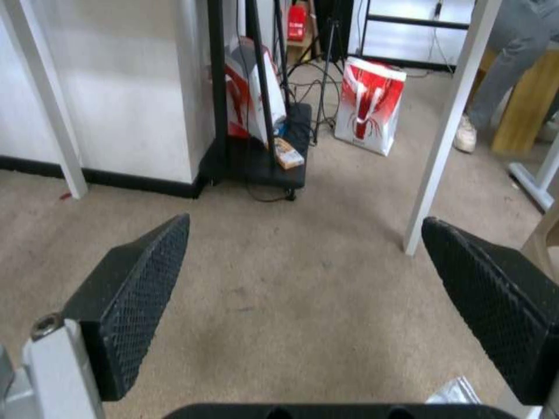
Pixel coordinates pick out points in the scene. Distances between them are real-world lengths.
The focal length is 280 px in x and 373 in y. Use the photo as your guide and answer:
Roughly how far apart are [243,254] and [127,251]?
33.13 inches

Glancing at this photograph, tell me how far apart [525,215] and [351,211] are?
75.7 centimetres

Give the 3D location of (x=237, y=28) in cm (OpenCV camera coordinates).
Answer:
(-21.3, -66.9, 136.6)

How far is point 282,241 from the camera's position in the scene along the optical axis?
96.9 centimetres

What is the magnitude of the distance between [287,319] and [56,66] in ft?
3.203

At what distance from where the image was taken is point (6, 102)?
1.015 metres

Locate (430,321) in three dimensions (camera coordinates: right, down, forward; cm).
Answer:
(40.7, 22.7, 77.4)

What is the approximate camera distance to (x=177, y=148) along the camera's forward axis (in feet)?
3.328

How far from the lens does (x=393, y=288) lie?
0.862m

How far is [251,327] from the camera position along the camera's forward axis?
29.26 inches

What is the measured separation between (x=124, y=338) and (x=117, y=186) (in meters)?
1.208

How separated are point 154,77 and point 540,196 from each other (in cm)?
157.5

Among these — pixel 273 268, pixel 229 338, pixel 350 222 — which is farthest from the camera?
pixel 350 222

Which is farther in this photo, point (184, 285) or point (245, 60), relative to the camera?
point (245, 60)

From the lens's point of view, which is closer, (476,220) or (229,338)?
(229,338)

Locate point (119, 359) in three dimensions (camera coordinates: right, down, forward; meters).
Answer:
(-0.041, 0.028, 0.071)

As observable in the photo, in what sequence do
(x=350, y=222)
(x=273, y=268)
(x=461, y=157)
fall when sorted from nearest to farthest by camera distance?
(x=273, y=268), (x=350, y=222), (x=461, y=157)

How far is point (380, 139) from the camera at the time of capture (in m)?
1.415

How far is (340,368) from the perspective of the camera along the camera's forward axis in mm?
672

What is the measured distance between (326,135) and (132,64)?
979 millimetres

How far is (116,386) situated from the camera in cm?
7.1

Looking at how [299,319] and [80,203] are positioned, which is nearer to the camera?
[299,319]

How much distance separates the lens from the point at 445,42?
255.7 centimetres
